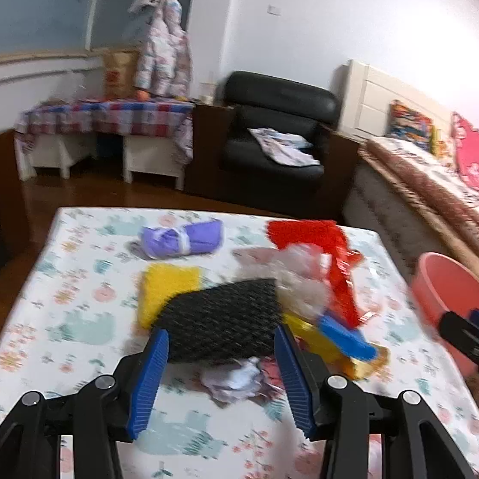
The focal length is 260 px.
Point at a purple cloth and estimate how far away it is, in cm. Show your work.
Pixel: (194, 238)
Endpoints: (141, 244), (223, 235)
Apparent size = sqrt((223 - 141)^2 + (244 - 235)^2) = 82 px
Actual size: about 9.9 cm
Distance = focal length * actual size / apparent size = 260 * 9.9 / 82 = 31.4 cm
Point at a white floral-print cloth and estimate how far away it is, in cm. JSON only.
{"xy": [209, 469], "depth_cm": 14.0}
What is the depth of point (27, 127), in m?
1.278
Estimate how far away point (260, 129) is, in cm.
153.1
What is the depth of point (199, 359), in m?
0.173
